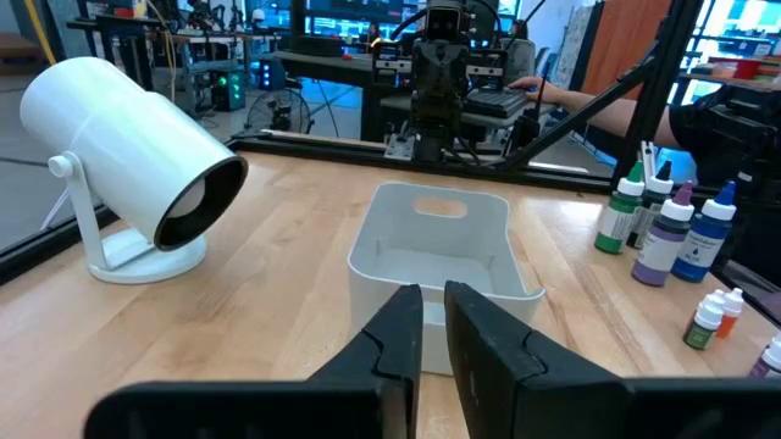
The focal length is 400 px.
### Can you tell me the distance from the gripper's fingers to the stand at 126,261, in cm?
About 37.2 cm straight-line.

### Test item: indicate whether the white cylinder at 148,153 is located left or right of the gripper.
It's left for the white cylinder at 148,153.

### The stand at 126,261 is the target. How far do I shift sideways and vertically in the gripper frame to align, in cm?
The gripper should go 26.4 cm to the left and 10.5 cm down.

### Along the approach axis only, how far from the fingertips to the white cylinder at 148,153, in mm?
Close to 218 mm.

